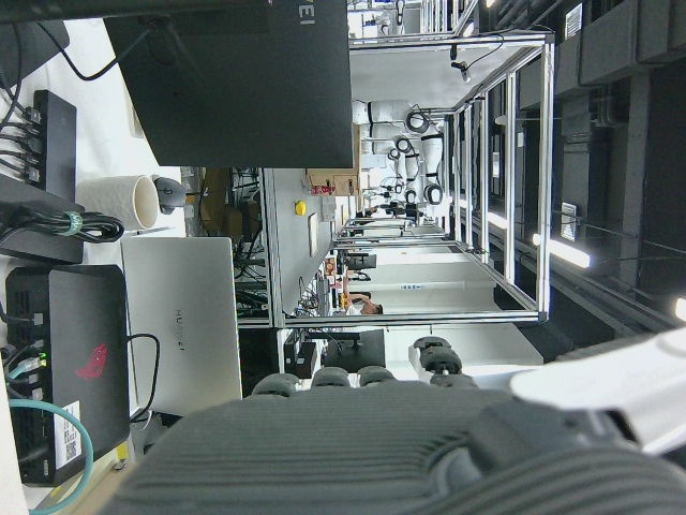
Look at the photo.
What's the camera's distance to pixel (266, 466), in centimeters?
Around 8.6 cm.
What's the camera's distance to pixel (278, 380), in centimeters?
Around 14.3 cm.
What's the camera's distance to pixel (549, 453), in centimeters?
Around 7.3 cm.
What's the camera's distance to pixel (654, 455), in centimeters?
Around 7.9 cm.
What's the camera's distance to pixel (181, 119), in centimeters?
Around 74.4 cm.
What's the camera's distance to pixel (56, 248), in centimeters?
Around 65.2 cm.
